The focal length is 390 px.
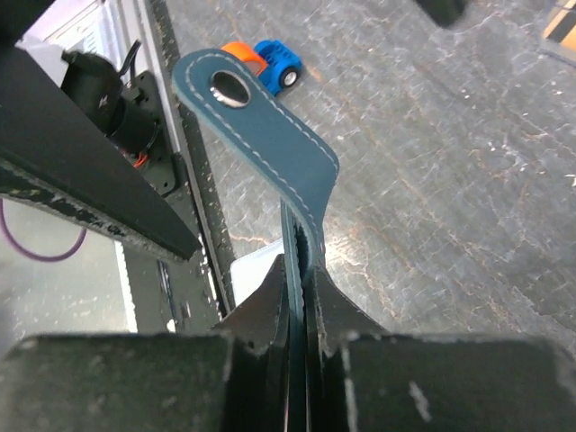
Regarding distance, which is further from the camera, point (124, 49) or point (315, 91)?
point (124, 49)

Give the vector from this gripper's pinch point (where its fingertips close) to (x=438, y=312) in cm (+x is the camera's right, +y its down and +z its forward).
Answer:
(13.0, 6.9, 19.2)

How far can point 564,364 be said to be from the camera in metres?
0.031

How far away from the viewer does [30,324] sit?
55.0cm

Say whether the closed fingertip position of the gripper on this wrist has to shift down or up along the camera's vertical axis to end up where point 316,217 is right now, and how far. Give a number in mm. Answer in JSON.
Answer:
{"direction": "up", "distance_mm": 17}

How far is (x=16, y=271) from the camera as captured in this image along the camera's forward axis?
58.8cm

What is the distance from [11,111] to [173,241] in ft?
0.150

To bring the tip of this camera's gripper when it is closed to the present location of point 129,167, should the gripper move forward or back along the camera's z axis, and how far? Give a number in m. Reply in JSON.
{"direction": "back", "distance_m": 0.039}

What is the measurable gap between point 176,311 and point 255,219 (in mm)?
142

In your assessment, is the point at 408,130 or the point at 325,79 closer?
the point at 408,130

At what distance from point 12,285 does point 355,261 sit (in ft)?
1.703

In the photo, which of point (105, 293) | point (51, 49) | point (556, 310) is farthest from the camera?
point (105, 293)

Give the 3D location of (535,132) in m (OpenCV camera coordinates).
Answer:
(0.225, -0.075, 0.341)

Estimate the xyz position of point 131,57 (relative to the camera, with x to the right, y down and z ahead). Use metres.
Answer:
(-0.217, -0.221, 0.548)

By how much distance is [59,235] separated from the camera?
56.6 centimetres

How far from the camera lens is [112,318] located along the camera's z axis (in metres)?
0.491

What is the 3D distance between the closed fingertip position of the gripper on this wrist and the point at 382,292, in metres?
0.239

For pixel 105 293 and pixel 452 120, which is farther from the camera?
pixel 105 293

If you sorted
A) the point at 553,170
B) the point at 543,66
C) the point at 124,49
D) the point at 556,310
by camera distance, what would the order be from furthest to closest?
1. the point at 124,49
2. the point at 543,66
3. the point at 553,170
4. the point at 556,310

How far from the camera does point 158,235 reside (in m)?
0.098

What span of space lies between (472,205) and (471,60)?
0.493 ft

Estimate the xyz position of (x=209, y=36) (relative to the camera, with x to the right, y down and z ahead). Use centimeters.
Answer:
(-10.8, -24.9, 54.2)

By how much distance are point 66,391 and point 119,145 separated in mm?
507

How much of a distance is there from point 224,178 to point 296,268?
1.241ft

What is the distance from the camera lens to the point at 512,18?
0.373 meters

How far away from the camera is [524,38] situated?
364 mm

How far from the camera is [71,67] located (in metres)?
0.398
